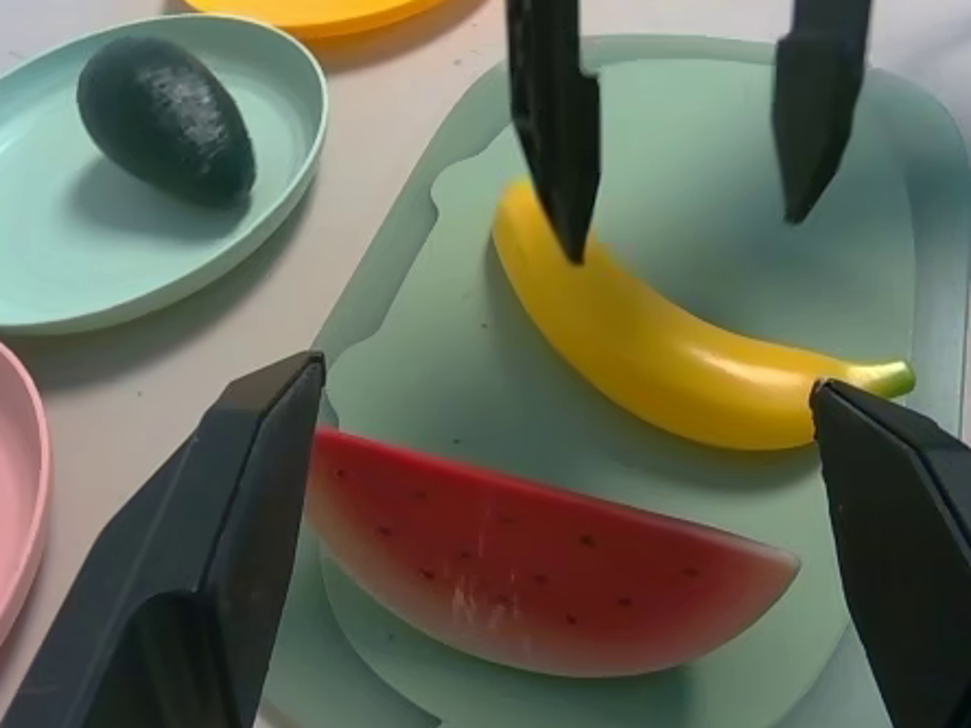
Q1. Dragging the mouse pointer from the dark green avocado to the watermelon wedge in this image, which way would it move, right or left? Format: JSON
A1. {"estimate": "right"}

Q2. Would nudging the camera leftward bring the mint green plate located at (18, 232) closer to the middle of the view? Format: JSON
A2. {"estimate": "yes"}

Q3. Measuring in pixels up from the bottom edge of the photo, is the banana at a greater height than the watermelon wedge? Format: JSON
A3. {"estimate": "yes"}

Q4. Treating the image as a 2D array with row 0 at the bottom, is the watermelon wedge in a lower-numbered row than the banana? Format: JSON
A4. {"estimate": "yes"}

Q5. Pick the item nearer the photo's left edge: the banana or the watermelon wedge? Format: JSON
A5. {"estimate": "the watermelon wedge"}

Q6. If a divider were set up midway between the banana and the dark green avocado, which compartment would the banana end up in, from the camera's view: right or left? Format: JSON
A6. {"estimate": "right"}

